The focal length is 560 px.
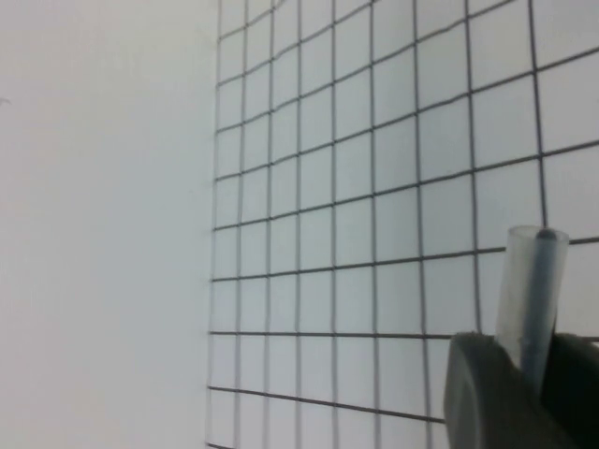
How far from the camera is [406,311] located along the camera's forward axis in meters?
0.45

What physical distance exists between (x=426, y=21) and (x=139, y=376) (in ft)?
1.40

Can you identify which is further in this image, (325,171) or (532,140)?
(325,171)

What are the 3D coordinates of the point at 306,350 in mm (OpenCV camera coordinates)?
(10, 112, 535)

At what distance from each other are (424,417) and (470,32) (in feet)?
0.99

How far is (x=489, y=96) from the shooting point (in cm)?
43.1

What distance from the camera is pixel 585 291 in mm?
350

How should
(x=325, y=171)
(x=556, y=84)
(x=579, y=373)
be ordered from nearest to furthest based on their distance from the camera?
(x=579, y=373) → (x=556, y=84) → (x=325, y=171)

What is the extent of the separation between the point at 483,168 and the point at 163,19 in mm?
399

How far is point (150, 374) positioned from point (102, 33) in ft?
1.13

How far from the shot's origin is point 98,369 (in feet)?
1.74

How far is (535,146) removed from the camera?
1.293 ft

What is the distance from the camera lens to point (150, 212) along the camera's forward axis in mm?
590

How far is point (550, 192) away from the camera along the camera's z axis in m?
0.38

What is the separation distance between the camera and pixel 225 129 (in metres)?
0.70

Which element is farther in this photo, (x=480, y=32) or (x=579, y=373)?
(x=480, y=32)

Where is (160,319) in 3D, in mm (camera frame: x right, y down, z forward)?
(-140, 91, 586)

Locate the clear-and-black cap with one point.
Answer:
[530,296]
